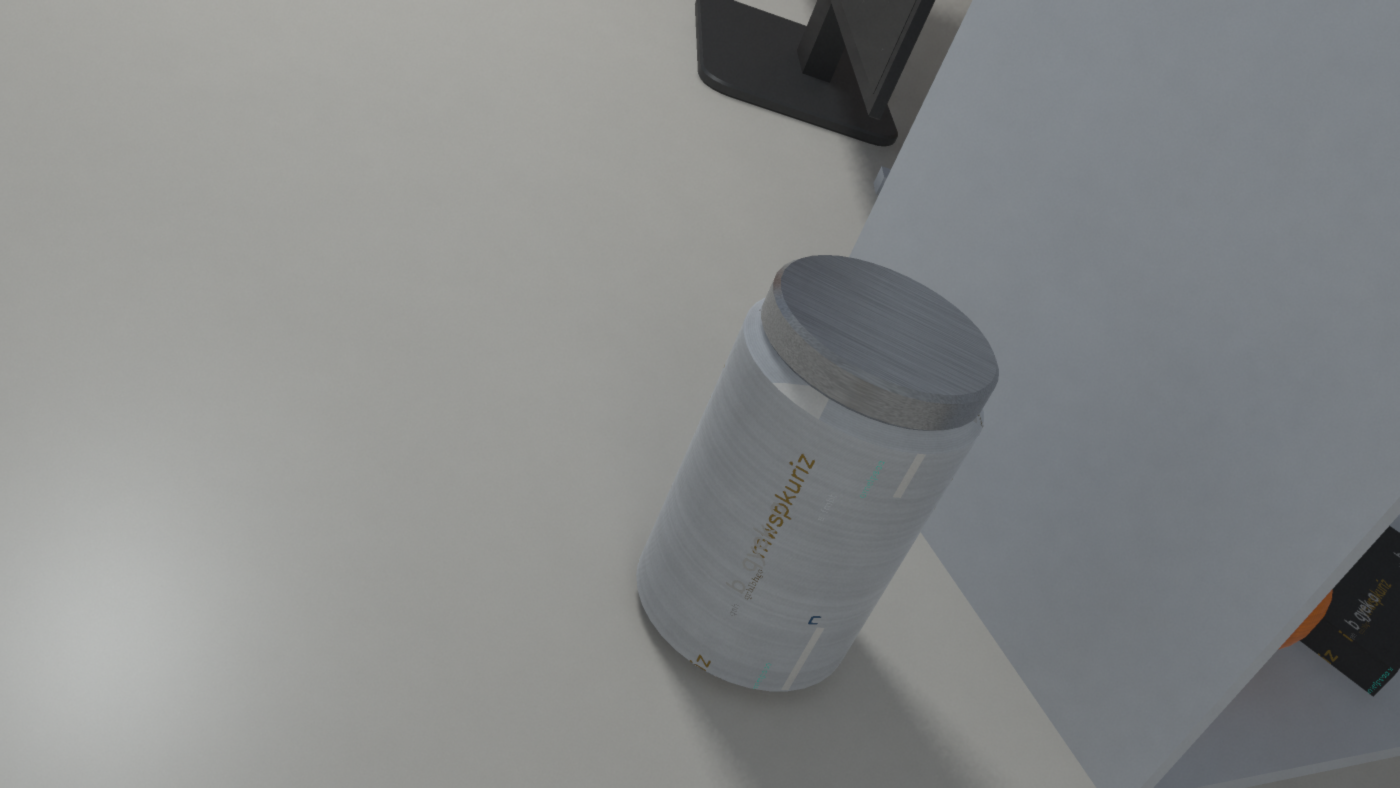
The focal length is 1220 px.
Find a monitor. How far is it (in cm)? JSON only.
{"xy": [806, 65], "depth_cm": 101.1}
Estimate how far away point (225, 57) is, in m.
0.709
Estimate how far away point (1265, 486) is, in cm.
41.7
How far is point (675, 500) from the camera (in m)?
0.445
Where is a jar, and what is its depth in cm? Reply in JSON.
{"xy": [813, 470], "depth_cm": 39.2}
